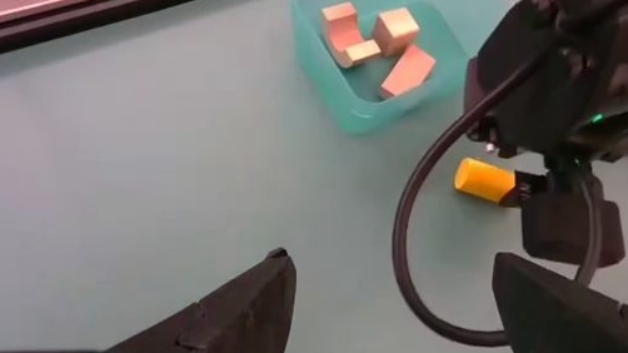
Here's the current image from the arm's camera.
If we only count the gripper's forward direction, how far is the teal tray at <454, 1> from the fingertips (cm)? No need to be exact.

36 centimetres.

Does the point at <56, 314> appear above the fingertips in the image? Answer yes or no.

No.

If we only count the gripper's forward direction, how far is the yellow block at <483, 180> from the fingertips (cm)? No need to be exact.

24 centimetres.

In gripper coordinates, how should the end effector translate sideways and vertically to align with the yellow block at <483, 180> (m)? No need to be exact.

Right by 0.10 metres, then down by 0.05 metres.

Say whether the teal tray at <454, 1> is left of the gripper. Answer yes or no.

No.

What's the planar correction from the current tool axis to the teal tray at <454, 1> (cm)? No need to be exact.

Right by 9 centimetres, then up by 10 centimetres.

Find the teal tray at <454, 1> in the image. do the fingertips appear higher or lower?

Lower.

